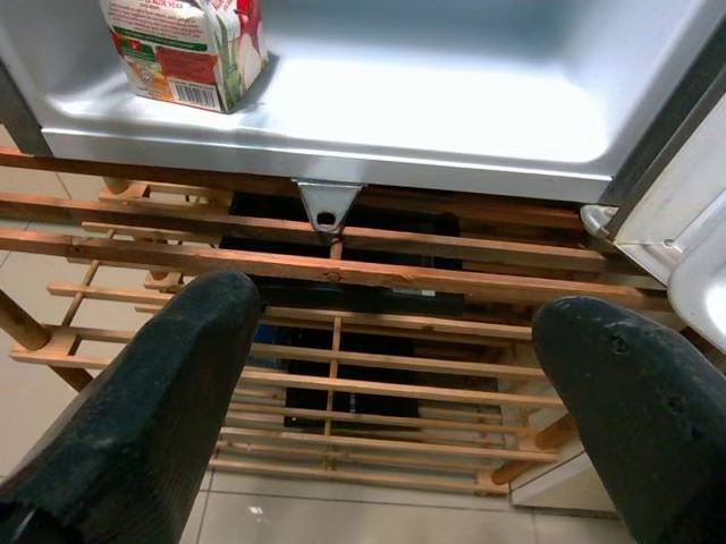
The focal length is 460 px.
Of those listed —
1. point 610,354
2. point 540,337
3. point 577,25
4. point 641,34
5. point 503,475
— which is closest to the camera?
point 610,354

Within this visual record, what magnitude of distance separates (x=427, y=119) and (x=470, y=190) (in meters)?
0.06

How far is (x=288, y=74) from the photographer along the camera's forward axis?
0.32 metres

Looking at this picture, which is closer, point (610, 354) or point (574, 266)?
point (610, 354)

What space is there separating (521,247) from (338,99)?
0.16m

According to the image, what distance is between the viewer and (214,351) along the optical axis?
7.5 centimetres

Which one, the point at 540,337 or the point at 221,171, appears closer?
the point at 540,337

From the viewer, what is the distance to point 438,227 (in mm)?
321

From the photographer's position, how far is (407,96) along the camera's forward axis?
315 millimetres

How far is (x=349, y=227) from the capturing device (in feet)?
1.01

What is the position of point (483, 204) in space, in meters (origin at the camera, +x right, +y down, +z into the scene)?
(0.085, -0.042, 0.316)

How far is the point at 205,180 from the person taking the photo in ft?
1.01

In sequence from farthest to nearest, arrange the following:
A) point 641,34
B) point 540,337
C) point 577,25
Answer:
point 577,25 → point 641,34 → point 540,337

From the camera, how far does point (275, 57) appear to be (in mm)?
332

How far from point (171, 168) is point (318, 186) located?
0.10m

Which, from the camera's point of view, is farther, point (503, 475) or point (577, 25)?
point (503, 475)

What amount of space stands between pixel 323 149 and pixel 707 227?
206 mm

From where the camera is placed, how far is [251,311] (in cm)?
9.4

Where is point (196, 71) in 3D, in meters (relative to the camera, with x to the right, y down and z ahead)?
(-0.096, -0.113, 0.265)

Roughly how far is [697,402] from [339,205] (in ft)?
0.81

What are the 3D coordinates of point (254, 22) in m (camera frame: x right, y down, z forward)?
(-0.068, -0.153, 0.287)

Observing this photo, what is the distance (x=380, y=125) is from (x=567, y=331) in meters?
0.23

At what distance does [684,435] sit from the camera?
61 mm
